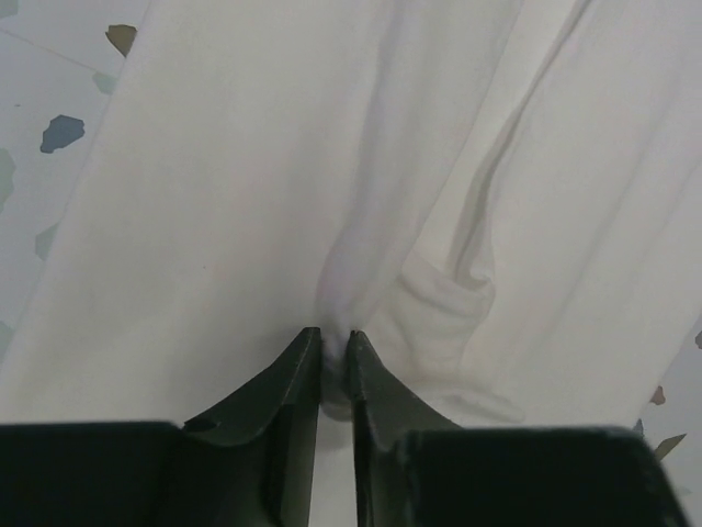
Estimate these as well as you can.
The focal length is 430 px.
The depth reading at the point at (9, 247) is 141 millimeters.
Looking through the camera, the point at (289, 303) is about 158 millimeters away.
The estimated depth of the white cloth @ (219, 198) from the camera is 146 millimeters.
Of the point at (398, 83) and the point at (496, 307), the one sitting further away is the point at (496, 307).
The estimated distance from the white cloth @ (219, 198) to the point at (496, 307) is 112 millimeters.
